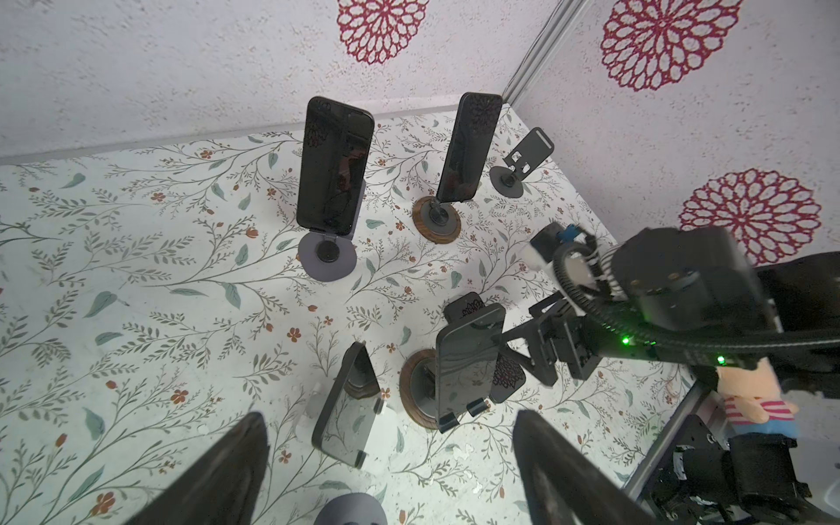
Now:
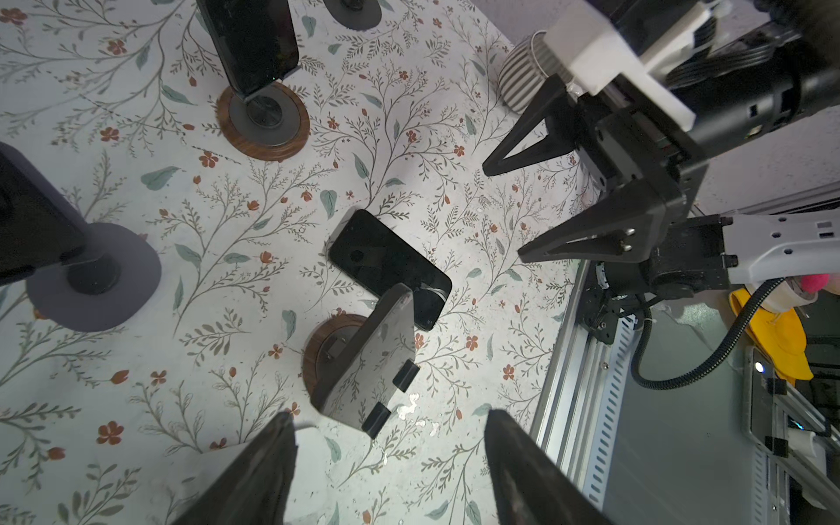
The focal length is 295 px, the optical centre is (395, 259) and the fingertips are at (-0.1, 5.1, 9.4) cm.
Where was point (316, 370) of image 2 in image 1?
[412, 374]
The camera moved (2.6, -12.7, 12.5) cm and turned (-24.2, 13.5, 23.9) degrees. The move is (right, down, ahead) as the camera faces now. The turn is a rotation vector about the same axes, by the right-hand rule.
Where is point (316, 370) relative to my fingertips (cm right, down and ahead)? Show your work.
Same point in image 1: (412, 374)
Lens distortion: small
Without the rotation = (412, 374) rotated by (24.2, -13.5, -23.9) degrees = (362, 246)
Parallax in y = 246 - 370 = -124 px
Pixels from centre = 246 - 259 = -13 px
Depth = (focal length * move down - pixels from centre * move ahead) / parallax = (295 * (-12.7) - (-13) * 12.5) / (-124) = (-3746.5 - (-162.5)) / (-124) = -3584 / (-124) = 28.9 cm
Right of the camera ≈ -7.7 cm
Down from the camera ≈ 10.2 cm
Offset = (right, down, depth) - fingertips = (-7.7, 10.2, 28.9) - (-0.1, 5.1, 9.4) = (-7.6, 5.1, 19.5) cm
Between the fingers? no
